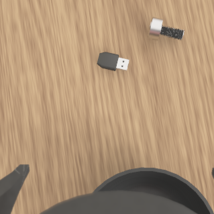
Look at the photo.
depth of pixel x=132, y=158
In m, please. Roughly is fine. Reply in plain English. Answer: The depth of pixel x=132, y=158 is 0.28 meters.
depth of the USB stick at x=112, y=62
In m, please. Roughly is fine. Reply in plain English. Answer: The depth of the USB stick at x=112, y=62 is 0.28 meters.
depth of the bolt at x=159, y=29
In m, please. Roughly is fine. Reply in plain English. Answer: The depth of the bolt at x=159, y=29 is 0.26 meters.
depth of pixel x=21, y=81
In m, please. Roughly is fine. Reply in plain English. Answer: The depth of pixel x=21, y=81 is 0.29 meters.
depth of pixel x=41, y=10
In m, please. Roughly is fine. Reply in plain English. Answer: The depth of pixel x=41, y=10 is 0.30 meters.
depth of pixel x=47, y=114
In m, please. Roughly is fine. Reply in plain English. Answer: The depth of pixel x=47, y=114 is 0.29 meters.
